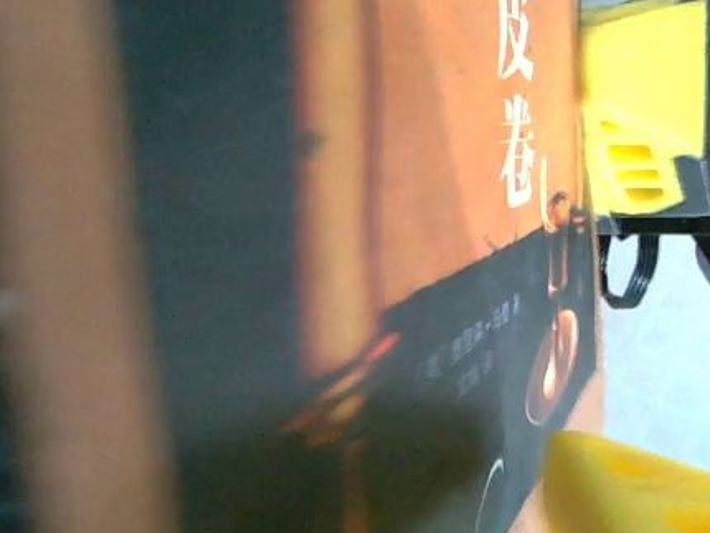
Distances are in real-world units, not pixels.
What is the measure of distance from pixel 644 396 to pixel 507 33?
25.71 inches

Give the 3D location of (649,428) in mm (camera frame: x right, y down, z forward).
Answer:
(310, 170, 665)

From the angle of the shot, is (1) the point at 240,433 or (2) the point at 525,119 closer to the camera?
(1) the point at 240,433

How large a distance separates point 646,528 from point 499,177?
55mm

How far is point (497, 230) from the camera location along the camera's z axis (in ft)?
0.331

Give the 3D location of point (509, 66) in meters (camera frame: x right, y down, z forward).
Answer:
(0.025, -0.032, 0.102)

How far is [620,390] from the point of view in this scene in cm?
67.6

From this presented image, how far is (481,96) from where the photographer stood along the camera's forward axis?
0.094m

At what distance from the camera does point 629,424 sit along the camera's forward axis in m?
0.675

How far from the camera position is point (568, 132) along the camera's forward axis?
0.420 ft

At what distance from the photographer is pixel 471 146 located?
92 mm

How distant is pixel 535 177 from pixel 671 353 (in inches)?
24.25

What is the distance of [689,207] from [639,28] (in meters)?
0.049

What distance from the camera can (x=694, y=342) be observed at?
2.079ft

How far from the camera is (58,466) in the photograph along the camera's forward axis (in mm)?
48

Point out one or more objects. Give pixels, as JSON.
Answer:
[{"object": "cover", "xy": [416, 198]}]
